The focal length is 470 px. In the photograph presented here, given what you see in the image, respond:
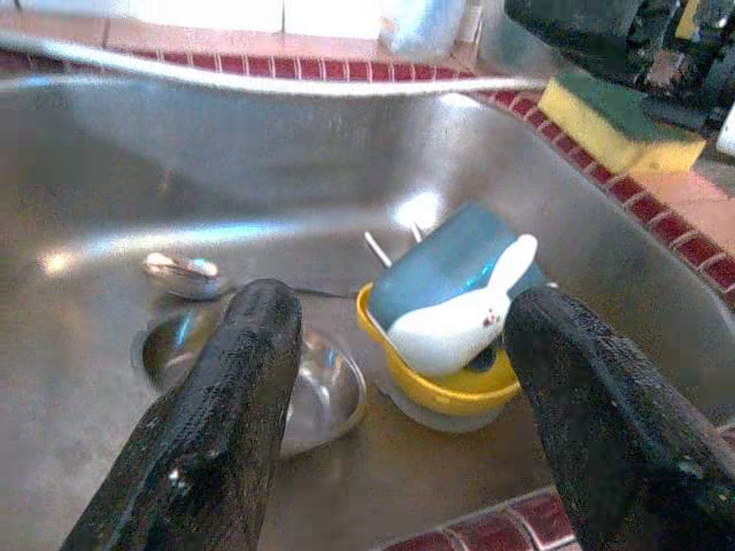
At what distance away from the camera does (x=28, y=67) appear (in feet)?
0.934

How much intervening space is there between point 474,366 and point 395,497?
9.7 centimetres

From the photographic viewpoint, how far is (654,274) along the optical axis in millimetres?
278

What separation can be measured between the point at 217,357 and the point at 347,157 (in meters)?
0.352

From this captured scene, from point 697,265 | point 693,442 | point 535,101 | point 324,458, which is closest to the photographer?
point 693,442

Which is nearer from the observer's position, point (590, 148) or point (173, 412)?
point (173, 412)

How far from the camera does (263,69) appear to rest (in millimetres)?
342

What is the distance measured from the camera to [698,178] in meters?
0.316

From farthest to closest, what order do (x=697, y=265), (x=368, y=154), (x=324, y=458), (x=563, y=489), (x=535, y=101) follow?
(x=368, y=154), (x=535, y=101), (x=324, y=458), (x=697, y=265), (x=563, y=489)

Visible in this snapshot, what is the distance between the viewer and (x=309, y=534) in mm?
270

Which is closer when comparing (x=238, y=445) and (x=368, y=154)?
(x=238, y=445)

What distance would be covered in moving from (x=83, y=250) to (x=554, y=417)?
368 millimetres

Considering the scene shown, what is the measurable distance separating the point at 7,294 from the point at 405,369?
265 millimetres

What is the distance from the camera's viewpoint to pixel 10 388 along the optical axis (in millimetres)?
277

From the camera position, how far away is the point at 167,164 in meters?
0.353

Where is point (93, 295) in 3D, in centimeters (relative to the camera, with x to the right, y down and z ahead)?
(-21.0, 1.7, 34.8)

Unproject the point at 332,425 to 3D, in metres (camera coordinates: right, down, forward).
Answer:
(-0.027, 0.106, 0.321)

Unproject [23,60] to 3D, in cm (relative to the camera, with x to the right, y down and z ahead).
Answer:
(-21.4, -13.1, 28.5)

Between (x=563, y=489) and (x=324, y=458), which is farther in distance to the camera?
(x=324, y=458)

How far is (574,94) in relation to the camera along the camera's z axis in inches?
13.06

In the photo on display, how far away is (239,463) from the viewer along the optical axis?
0.203 feet

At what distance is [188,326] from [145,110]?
158mm

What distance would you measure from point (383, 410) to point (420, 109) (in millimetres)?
244
